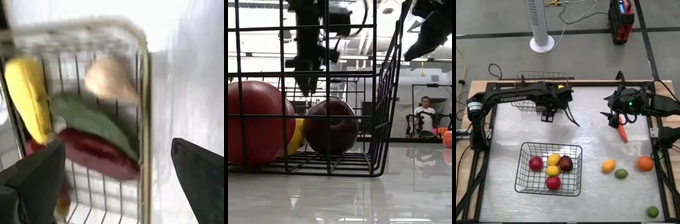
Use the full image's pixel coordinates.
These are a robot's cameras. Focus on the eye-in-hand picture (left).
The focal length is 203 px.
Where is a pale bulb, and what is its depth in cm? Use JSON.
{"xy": [109, 78], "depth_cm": 21.2}
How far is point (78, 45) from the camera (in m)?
0.249
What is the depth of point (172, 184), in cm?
26.1
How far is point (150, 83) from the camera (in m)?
0.231
